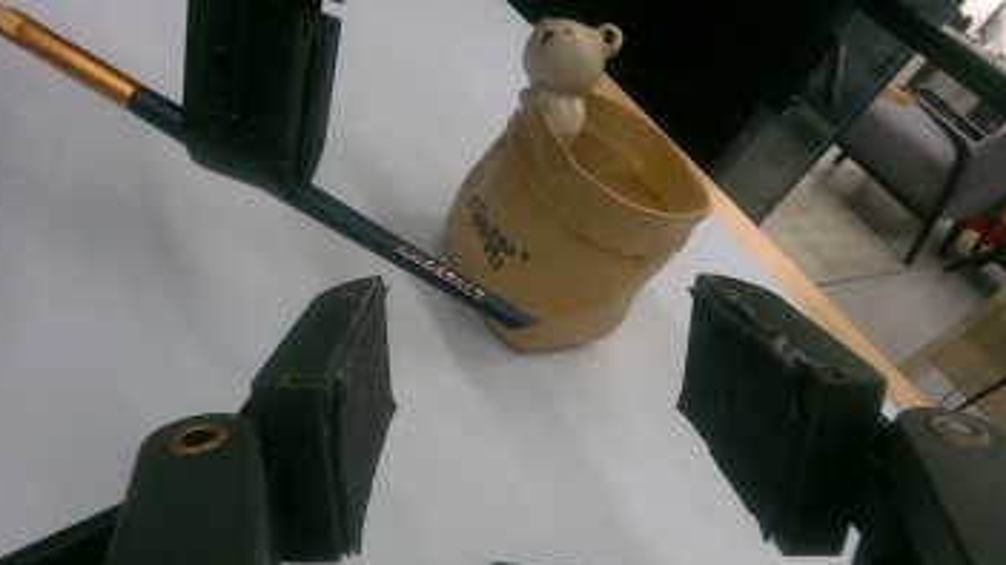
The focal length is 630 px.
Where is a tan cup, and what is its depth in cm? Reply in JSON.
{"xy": [577, 236], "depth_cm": 20.4}
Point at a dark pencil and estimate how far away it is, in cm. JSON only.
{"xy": [362, 236], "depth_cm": 15.2}
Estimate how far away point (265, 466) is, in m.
0.068
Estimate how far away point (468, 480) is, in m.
0.195
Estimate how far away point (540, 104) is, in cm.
20.7
